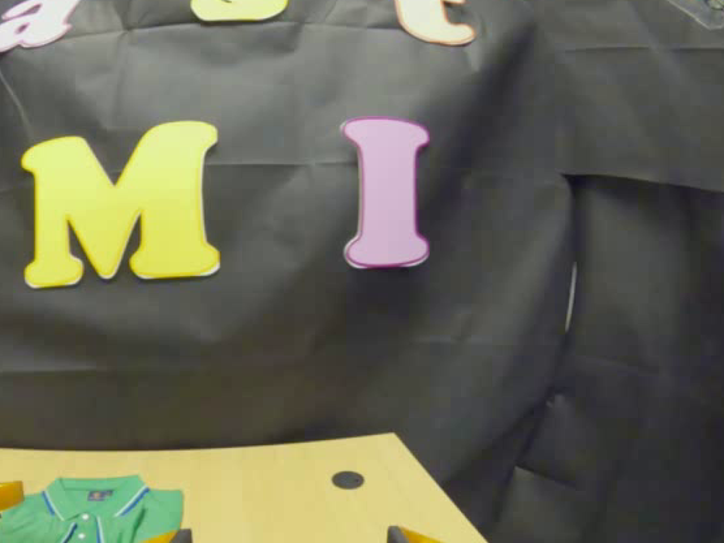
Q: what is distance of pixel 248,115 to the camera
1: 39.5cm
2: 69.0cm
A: 2
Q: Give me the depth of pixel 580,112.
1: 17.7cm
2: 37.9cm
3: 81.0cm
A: 3
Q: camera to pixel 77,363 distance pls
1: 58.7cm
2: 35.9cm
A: 1
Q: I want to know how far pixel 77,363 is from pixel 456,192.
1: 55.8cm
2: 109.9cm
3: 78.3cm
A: 3
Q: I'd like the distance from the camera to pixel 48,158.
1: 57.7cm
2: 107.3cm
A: 1
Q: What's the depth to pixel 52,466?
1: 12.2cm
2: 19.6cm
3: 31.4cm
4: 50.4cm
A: 4
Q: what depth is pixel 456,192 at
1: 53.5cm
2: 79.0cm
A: 2
